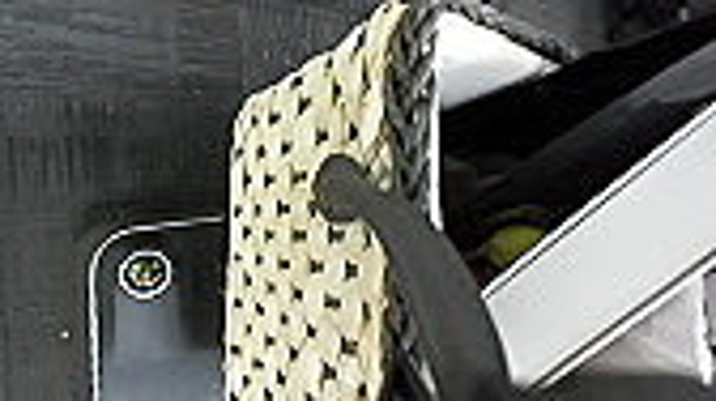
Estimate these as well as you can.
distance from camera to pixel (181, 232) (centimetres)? 46.8 centimeters
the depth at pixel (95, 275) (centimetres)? 41.2 centimeters
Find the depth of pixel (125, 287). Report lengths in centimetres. 42.3 centimeters
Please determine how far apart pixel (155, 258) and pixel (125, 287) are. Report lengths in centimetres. 4.3 centimeters
